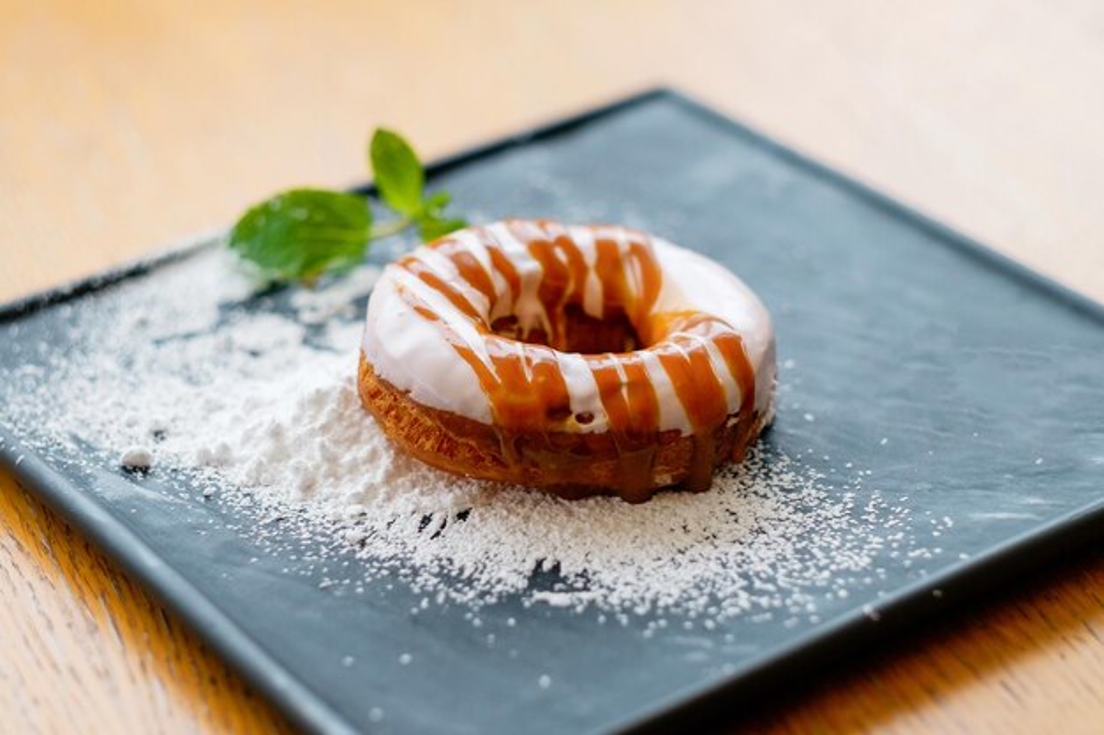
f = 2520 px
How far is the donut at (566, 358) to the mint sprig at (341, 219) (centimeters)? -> 11.4 centimeters or so.
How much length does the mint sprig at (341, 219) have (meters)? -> It's 0.051 meters long.
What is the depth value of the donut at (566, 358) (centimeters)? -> 50.0 centimeters, roughly.
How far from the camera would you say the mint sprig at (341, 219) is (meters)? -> 0.596 meters or so.
